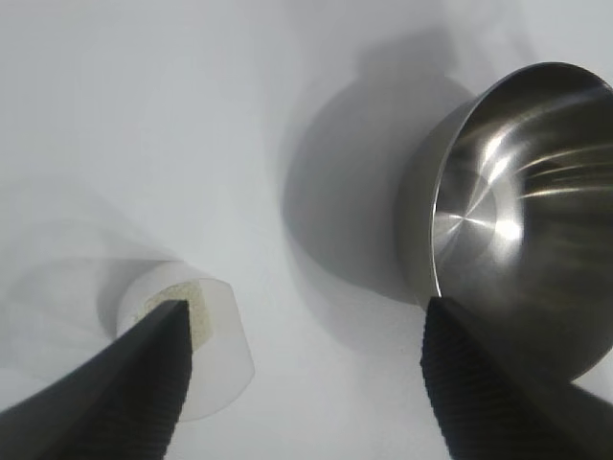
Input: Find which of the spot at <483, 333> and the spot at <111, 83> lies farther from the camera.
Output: spot at <111, 83>
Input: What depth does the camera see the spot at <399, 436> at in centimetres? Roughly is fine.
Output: 40
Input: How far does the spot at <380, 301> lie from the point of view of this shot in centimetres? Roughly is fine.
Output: 38
